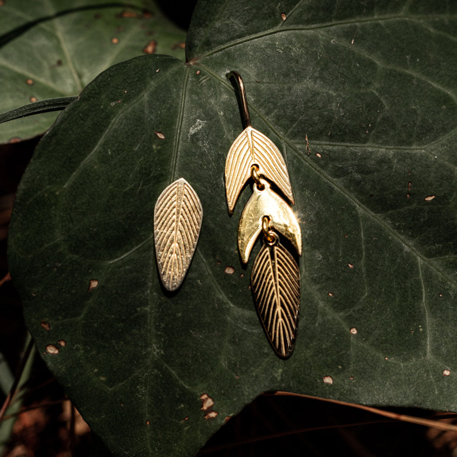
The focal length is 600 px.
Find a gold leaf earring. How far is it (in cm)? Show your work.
Position in the image: (266, 222)
Endpoints: (238, 73), (286, 357)
Apparent size = √((286 - 238)² + (357 - 73)²) = 288 px
Actual size ≈ 5.1 cm
Depth = focal length · actual size / apparent size = 600 · 5.1 / 288 = 10.6 cm
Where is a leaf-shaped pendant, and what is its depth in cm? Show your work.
Position in the image: (277, 295)
Endpoints: (272, 245), (283, 358)
Apparent size = √((283 - 272)² + (358 - 245)²) = 114 px
Actual size ≈ 2.0 cm
Depth = focal length · actual size / apparent size = 600 · 2.0 / 114 = 10.5 cm
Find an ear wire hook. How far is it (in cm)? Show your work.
Position in the image: (242, 96)
Endpoints: (234, 70), (249, 126)
Apparent size = √((249 - 234)² + (126 - 70)²) = 58 px
Actual size ≈ 1.0 cm
Depth = focal length · actual size / apparent size = 600 · 1.0 / 58 = 10.3 cm
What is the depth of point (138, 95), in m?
0.104
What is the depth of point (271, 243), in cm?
10.6
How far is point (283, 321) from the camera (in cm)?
10.5
